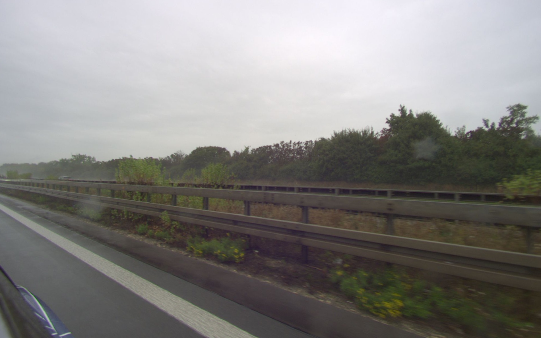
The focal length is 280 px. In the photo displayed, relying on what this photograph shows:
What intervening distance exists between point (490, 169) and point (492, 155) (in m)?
1.70

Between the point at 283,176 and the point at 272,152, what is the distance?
20.8ft

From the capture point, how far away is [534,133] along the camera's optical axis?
75.0 feet

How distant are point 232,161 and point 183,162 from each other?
1107cm

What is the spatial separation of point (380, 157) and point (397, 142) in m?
2.46

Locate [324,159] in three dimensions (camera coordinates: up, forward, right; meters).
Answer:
(0.98, 31.75, 5.98)

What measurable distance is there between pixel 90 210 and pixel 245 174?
30670mm

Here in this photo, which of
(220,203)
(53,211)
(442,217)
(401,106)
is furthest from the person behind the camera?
(401,106)

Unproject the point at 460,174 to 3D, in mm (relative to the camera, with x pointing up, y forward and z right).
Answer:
(-448, 24019, 15944)

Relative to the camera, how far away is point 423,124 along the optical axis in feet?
84.4

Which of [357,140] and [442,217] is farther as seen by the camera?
[357,140]

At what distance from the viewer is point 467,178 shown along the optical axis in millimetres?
23370

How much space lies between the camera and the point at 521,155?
21746mm

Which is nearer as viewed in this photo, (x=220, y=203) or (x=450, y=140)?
(x=220, y=203)

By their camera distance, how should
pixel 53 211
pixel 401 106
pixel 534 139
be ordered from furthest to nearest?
pixel 401 106
pixel 534 139
pixel 53 211

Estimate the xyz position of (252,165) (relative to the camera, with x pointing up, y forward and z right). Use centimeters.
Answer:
(56, 4103, -267)

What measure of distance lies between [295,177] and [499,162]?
1970cm

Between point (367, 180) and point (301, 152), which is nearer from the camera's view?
point (367, 180)

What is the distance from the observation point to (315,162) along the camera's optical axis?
34.1 meters

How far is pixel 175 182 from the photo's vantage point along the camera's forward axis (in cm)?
706

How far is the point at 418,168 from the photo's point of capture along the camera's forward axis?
82.8 feet

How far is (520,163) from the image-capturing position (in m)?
21.5

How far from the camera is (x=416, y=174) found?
25.5m
